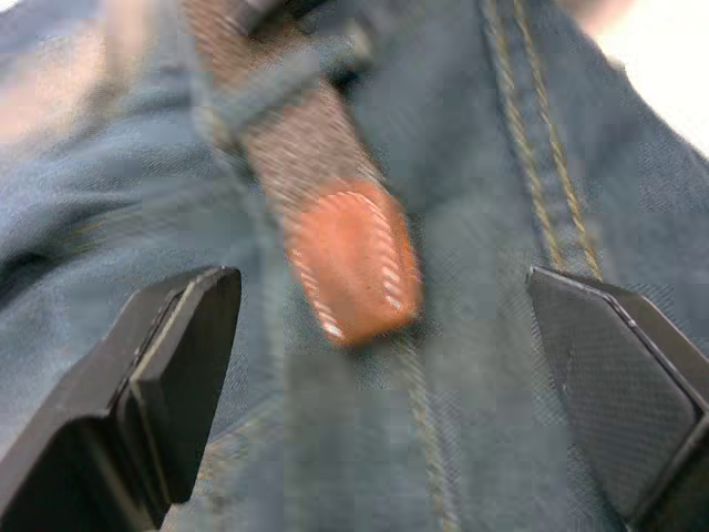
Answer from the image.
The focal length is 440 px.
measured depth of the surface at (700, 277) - 3.8 inches
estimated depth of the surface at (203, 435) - 2.9 inches
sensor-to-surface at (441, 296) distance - 4.5 inches
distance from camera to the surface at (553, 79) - 4.8 inches
